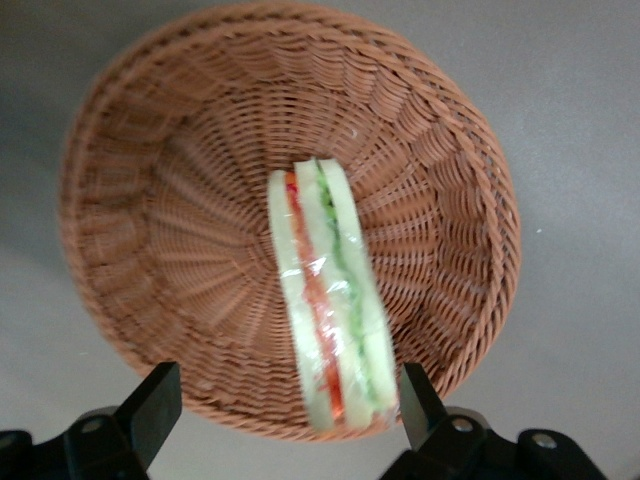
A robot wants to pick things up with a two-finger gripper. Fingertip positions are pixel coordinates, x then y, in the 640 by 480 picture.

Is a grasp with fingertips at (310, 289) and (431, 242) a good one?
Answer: No

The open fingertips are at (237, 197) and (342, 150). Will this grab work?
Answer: No

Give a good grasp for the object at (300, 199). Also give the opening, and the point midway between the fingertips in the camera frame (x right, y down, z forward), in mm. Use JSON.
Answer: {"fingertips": [[273, 321], [407, 348]], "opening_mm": 73, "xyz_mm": [9, 48, 208]}

